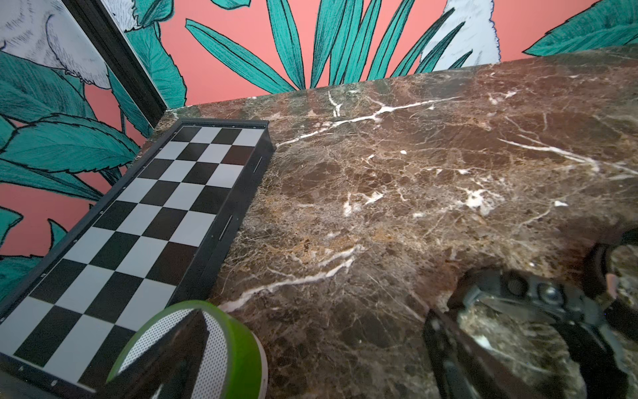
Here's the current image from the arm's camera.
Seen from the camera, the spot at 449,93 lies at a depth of 31.6 centimetres.
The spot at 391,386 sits 13.3 centimetres from the camera.
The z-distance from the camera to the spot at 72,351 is 13.3 centimetres.
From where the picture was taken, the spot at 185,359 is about 8.2 centimetres away.
